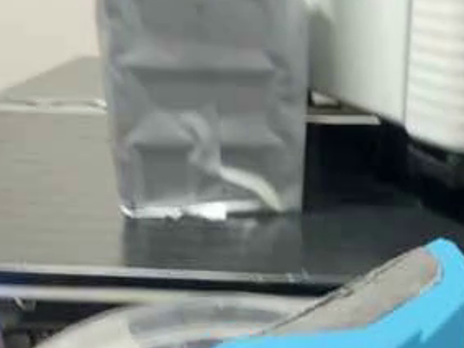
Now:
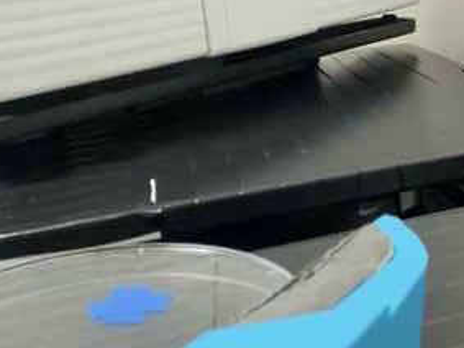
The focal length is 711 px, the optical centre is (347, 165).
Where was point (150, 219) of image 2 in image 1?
out of view
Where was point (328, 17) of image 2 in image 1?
out of view
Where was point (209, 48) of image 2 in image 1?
out of view
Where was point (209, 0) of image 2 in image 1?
out of view
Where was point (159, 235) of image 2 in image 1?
out of view
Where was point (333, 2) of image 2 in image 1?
out of view
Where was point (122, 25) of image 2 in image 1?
out of view
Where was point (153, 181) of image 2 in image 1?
out of view
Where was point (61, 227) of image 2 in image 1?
out of view
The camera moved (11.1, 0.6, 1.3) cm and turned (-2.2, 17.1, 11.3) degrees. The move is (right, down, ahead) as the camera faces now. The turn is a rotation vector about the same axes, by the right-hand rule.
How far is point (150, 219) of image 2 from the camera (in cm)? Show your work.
Same point in image 1: out of view, so can't triangulate
Depth ≈ 28.5 cm
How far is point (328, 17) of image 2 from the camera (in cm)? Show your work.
Same point in image 1: out of view, so can't triangulate
Depth ≈ 44.4 cm
